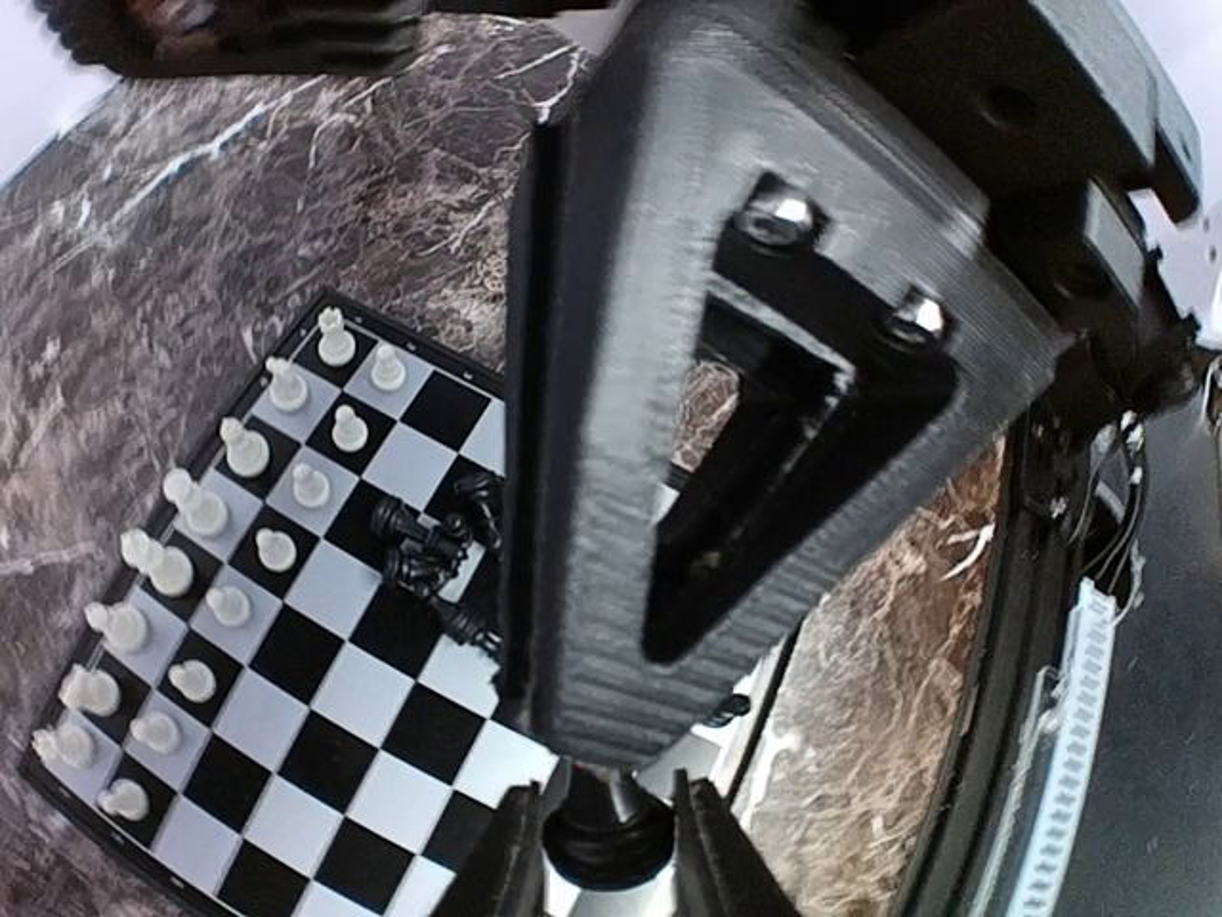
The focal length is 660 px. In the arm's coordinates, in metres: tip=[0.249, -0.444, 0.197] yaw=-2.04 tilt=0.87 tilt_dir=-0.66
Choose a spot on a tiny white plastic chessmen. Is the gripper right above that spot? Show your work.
Tiny white plastic chessmen: pixel (291, 390)
Going straight down, the gripper lands at: (610, 808)
Gap right in the picture ≈ -0.107 m
Gap up in the picture ≈ 0.151 m
Picture right, in the arm's axes = (cos(yaw), sin(yaw)) = (cos(-2.04), sin(-2.04)) = (-0.452, -0.892)
Picture up, in the arm's axes = (-sin(yaw), cos(yaw)) = (0.892, -0.452)
Move = gap right × picture right + gap up × picture up = -0.107 × (-0.452, -0.892) + 0.151 × (0.892, -0.452) = (0.183, 0.027) m
Goal = tip + move = (0.249, -0.444) + (0.183, 0.027) = (0.432, -0.417) m
Length of the move = √(0.183² + 0.027²) = 0.185 m
Lined up (within 0.02 m)? 0.185 ≥ 0.02, so no
